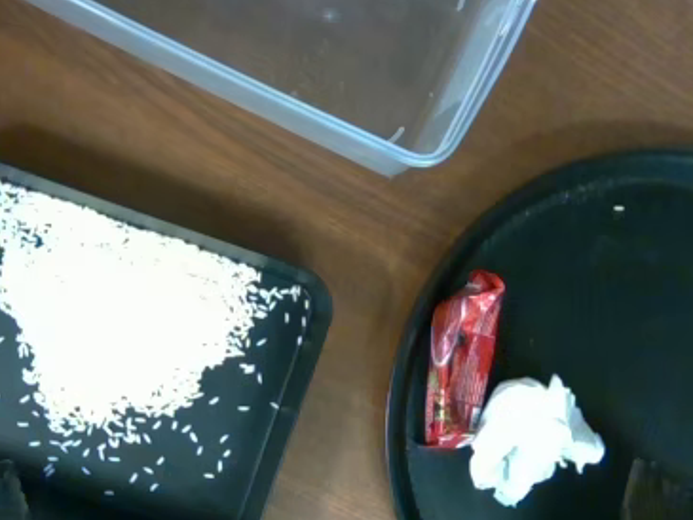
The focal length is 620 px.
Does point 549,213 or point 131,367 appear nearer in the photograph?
point 131,367

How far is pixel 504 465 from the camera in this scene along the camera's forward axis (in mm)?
374

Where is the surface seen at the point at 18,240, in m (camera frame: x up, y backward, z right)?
(0.012, -0.374, -0.203)

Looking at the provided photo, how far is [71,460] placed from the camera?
0.37 meters

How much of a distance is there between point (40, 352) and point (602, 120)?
0.40 meters

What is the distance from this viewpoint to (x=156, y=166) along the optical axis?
390 mm

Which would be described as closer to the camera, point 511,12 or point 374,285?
point 511,12

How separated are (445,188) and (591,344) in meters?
0.14

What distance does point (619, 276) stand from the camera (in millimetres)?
416

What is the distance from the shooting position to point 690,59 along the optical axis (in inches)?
17.10

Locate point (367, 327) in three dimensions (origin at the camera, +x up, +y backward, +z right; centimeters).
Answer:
(-4.4, -39.9, 1.3)

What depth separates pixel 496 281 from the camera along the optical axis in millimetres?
389

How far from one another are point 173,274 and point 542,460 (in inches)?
9.97

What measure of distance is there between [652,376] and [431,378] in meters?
0.15

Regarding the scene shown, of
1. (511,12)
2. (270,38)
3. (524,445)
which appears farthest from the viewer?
(270,38)

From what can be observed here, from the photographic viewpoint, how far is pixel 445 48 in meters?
0.41

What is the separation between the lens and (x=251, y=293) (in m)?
0.39

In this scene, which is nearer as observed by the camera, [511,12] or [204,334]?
[511,12]

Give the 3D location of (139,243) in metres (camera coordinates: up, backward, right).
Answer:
(0.010, -0.382, -0.129)

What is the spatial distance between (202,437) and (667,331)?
0.32 m

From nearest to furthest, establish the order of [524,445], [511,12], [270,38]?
[511,12], [524,445], [270,38]

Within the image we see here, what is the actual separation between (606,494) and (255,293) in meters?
0.27

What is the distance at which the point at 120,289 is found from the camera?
379 millimetres
